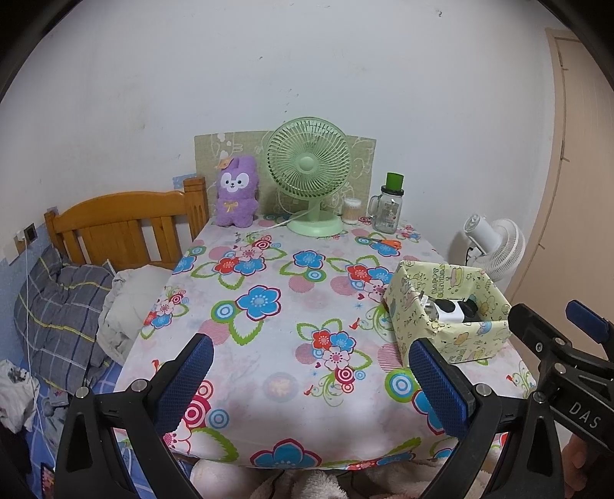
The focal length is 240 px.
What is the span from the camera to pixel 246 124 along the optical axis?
2.028ft

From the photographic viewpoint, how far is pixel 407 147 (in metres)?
0.69

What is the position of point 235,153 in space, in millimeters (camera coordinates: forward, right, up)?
(665, -237, 368)

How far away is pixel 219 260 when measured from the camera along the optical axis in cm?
53.4

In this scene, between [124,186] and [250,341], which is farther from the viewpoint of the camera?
[124,186]

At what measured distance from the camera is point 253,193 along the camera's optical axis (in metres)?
0.67

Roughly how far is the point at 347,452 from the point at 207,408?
0.18 meters

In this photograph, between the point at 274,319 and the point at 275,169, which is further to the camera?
the point at 275,169

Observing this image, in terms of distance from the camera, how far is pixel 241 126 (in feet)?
2.03

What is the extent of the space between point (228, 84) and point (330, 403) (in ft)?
2.73

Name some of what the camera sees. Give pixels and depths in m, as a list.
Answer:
- table (269, 346): 0.342 m

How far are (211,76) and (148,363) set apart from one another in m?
0.78

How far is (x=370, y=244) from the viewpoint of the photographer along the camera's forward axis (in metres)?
0.64

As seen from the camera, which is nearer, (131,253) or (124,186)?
(124,186)

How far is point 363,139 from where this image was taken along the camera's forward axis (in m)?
0.68

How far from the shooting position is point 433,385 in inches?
3.09

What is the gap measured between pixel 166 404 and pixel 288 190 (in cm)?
57.6

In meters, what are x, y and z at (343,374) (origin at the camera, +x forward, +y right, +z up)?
(0.307, 0.047, -0.149)
